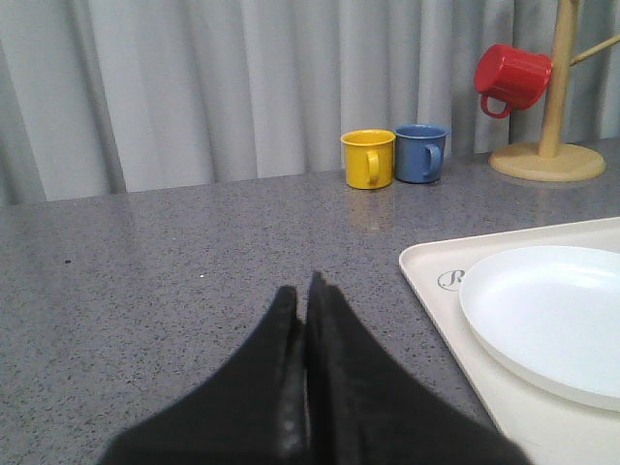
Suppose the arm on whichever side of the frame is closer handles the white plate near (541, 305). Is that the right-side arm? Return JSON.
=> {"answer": "yes"}
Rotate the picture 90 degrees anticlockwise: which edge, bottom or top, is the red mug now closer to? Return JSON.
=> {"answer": "top"}
